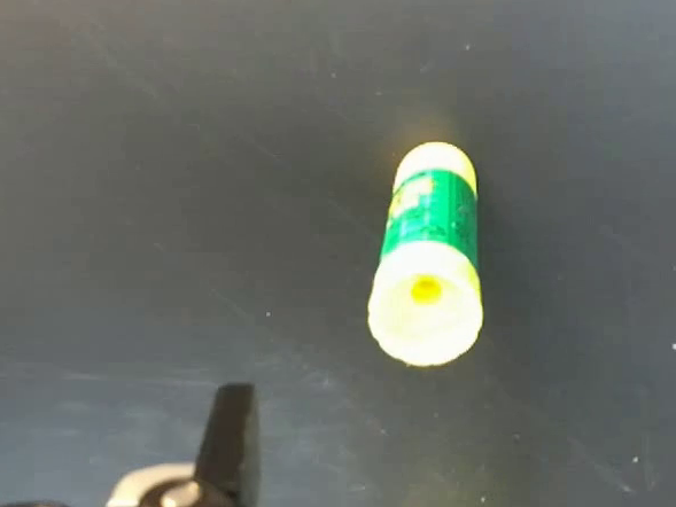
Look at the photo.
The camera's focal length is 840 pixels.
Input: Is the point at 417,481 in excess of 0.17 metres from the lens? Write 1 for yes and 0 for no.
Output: 1
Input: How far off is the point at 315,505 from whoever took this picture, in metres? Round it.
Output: I'd say 0.41 metres.
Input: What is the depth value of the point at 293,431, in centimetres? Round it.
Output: Roughly 39 centimetres from the viewpoint.
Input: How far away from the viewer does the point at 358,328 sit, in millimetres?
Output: Around 365 millimetres.
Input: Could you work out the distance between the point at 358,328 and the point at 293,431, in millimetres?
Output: Approximately 66 millimetres.
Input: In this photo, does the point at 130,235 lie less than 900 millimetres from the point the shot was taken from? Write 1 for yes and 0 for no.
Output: 1
